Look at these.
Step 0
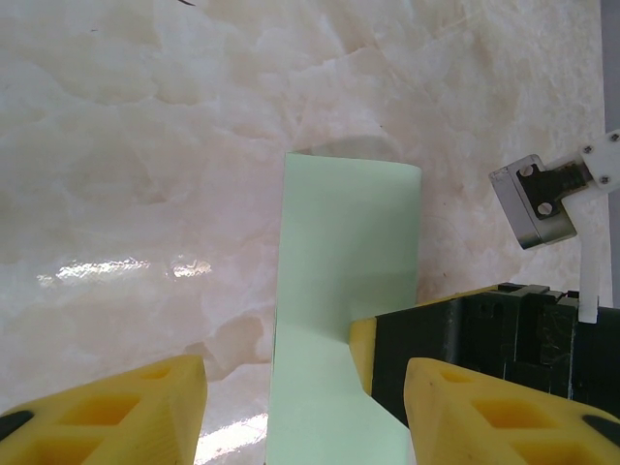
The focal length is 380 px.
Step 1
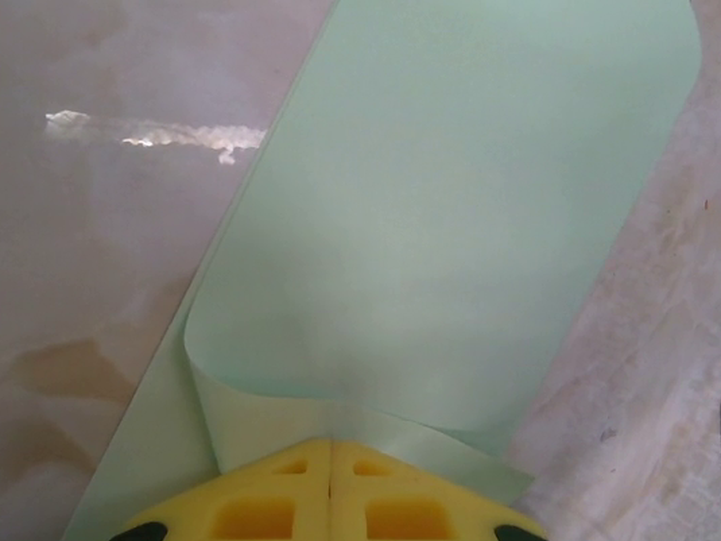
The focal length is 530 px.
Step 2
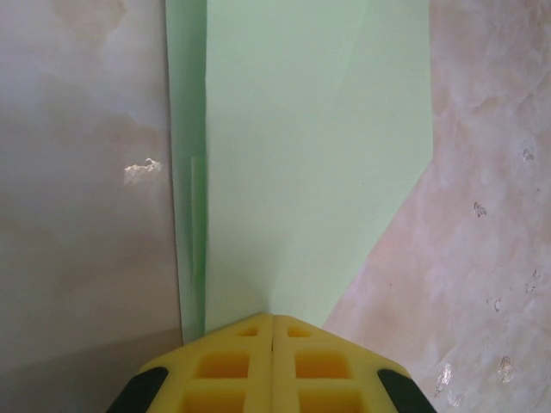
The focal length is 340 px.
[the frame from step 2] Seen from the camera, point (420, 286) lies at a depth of 133 mm.
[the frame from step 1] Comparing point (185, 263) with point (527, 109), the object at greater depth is point (527, 109).
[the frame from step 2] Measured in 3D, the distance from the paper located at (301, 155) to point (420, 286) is 78 mm.
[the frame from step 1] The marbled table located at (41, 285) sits 55 mm from the camera.
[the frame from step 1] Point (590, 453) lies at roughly 181 mm from the camera.
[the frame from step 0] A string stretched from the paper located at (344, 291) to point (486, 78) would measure 245 mm.
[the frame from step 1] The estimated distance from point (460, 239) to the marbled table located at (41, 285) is 70 mm.
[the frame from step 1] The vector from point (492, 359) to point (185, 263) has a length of 79 mm.
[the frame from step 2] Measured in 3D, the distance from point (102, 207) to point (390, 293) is 100 mm.
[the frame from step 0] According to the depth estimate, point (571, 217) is 163 mm from the camera.
